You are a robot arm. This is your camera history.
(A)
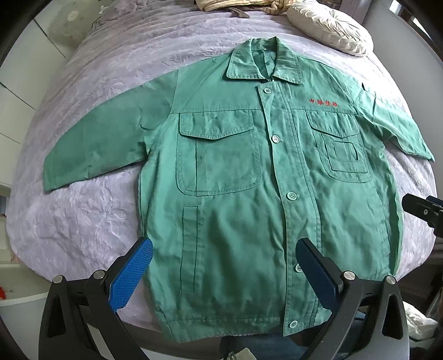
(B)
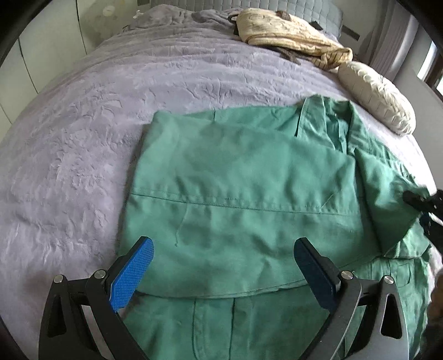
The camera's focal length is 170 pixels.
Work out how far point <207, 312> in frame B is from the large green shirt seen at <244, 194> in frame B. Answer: About 11.9 centimetres apart.
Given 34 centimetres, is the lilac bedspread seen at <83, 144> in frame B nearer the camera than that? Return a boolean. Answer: True
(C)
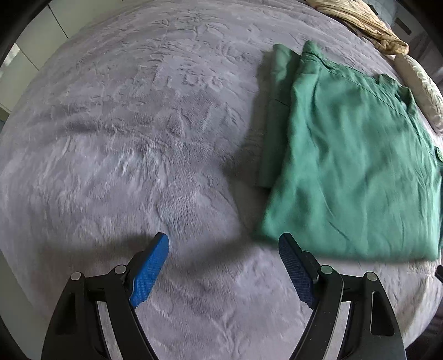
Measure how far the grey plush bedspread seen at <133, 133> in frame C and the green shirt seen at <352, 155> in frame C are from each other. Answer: approx 37.8 centimetres
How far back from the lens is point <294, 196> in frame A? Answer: Maybe 23.8 centimetres.
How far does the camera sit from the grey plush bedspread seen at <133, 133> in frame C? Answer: I'd estimate 23.8 centimetres.
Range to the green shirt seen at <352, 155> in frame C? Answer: Its depth is about 23.9 centimetres.
